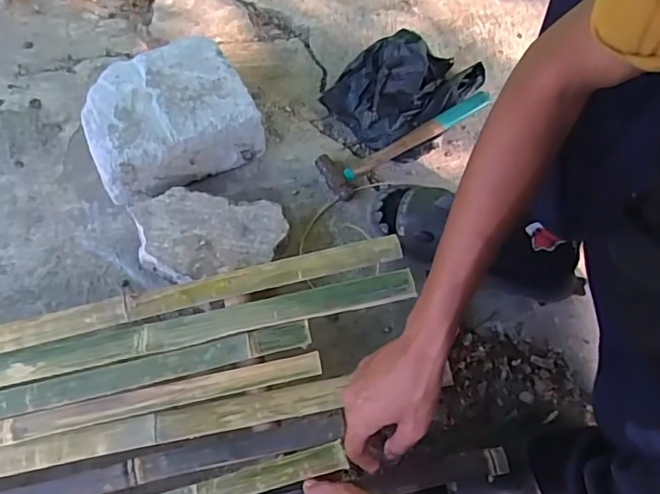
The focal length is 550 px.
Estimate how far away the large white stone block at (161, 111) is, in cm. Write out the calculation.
Edges: (89, 152), (250, 95)
Real span across the line of sight ~ 24.8 cm
Apparent span = sqrt((250 - 89)**2 + (152 - 95)**2) = 171 px
Distance from the camera = focal length * real span / apparent span = 550 * 24.8 / 171 = 79.8 cm
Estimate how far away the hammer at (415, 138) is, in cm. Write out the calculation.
Edges: (318, 170), (491, 101)
Real span across the line of sight ~ 28.4 cm
Apparent span = sqrt((491 - 318)**2 + (170 - 101)**2) = 186 px
Distance from the camera = focal length * real span / apparent span = 550 * 28.4 / 186 = 84.0 cm
